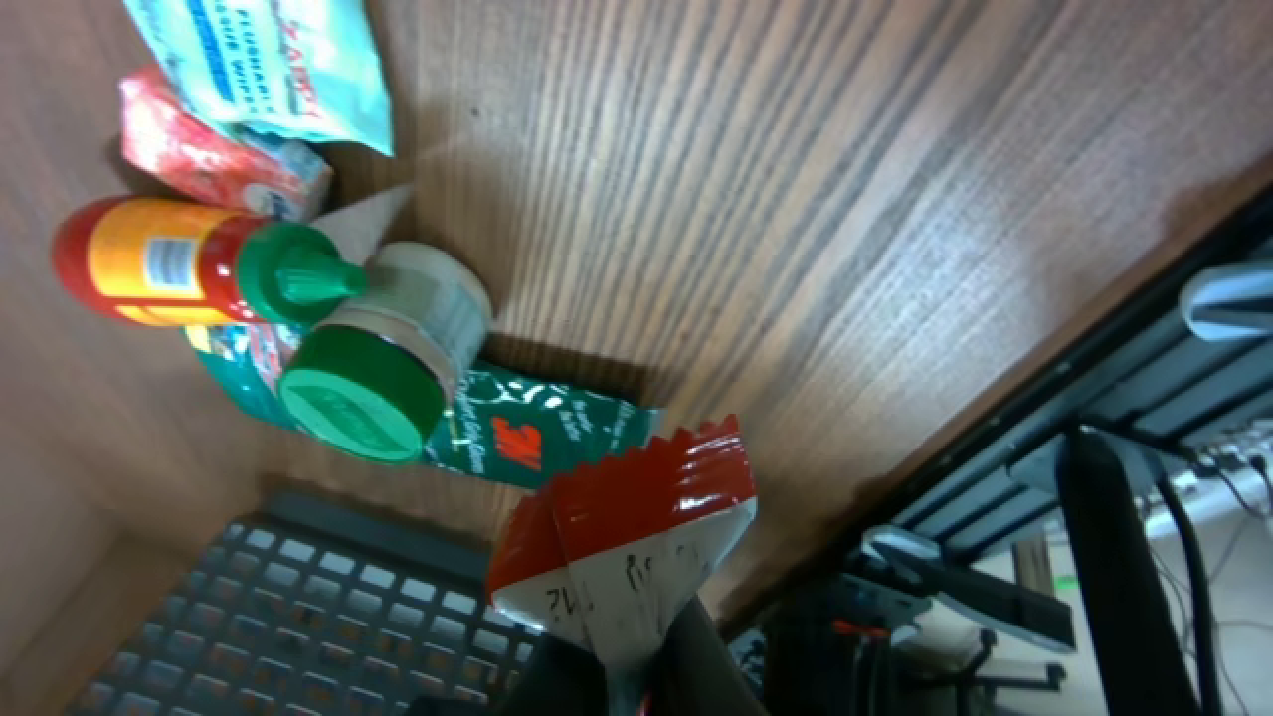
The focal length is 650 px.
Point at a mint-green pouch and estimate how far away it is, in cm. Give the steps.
Position in the image: (271, 60)
Edges: (168, 77), (380, 77)
Size in the image = 380 - 168 = 212 px
Actual size ~ 6.8 cm
Distance = focal length * actual size / size in the image = 650 * 6.8 / 212 = 20.8 cm
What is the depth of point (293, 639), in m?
0.489
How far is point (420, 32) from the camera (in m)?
0.223
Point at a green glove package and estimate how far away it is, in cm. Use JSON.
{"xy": [528, 426], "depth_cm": 36.6}
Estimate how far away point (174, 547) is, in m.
0.837
